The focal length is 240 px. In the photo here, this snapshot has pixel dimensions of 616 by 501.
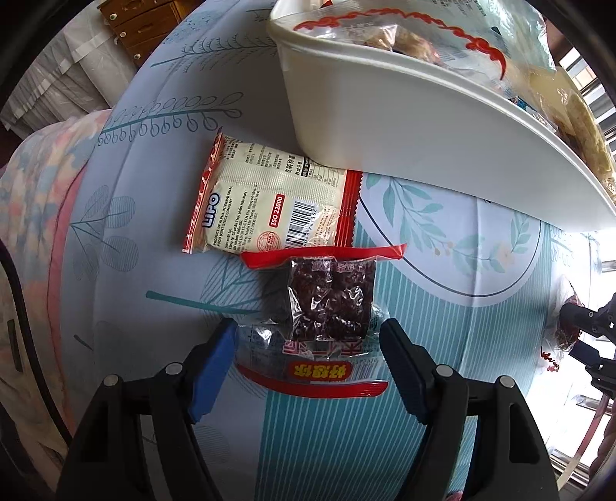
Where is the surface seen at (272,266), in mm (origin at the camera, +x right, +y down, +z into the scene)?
(-15, 2, 105)

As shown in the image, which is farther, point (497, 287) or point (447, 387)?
point (497, 287)

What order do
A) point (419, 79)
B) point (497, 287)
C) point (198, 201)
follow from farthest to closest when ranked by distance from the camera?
point (497, 287)
point (198, 201)
point (419, 79)

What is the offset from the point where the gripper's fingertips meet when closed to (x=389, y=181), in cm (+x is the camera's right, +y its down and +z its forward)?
(5.0, -8.3, 0.0)

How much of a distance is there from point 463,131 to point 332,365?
0.119 meters

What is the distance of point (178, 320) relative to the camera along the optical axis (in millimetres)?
122

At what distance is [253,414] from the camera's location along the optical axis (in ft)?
0.385

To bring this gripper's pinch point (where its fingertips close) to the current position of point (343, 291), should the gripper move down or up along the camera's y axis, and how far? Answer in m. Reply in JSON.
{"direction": "up", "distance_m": 0.021}

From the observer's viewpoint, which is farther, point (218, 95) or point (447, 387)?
point (218, 95)

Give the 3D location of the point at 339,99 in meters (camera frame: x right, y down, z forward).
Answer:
(0.011, -0.053, 0.064)

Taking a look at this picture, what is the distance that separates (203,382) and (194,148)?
13.7cm

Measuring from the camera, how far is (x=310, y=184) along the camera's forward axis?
0.382ft

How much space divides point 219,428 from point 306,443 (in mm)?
56

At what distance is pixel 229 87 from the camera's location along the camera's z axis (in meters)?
0.136

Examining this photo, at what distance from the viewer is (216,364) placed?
0.280 feet

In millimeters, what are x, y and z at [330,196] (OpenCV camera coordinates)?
(13, -34, 121)

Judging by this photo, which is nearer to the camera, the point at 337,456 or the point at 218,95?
the point at 337,456

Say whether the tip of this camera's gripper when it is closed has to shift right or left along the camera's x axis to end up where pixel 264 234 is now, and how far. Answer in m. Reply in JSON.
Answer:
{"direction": "left", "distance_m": 0.020}

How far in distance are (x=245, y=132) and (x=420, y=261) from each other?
0.439ft

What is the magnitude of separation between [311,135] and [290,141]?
0.132 ft

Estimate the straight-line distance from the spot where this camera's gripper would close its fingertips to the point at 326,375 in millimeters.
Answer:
32

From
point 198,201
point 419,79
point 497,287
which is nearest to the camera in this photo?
point 419,79

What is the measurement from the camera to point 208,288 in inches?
4.88

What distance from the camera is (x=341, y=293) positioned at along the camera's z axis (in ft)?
0.342

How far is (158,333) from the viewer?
12.1 centimetres

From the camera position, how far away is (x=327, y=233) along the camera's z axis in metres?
0.121

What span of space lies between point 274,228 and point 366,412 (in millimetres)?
119
